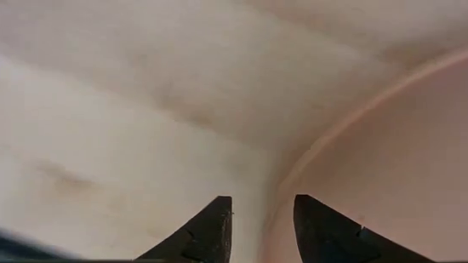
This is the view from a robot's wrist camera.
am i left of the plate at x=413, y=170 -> Yes.
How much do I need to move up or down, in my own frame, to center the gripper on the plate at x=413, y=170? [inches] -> up 0.6
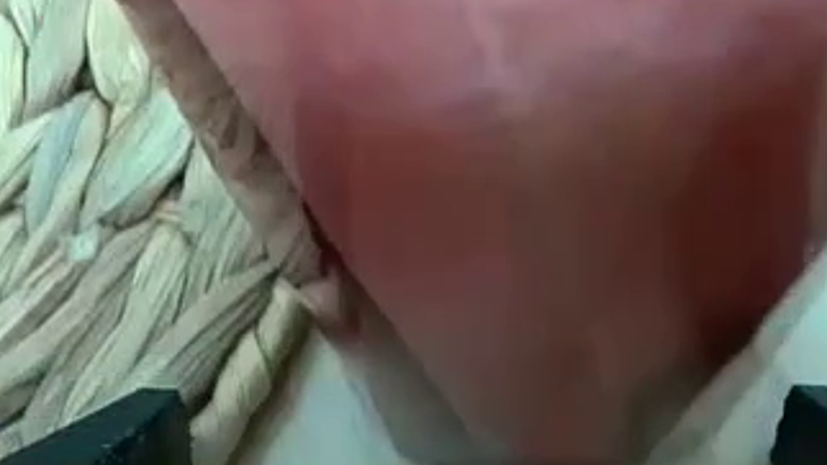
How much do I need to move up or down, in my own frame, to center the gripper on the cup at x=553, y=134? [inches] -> up 1.7
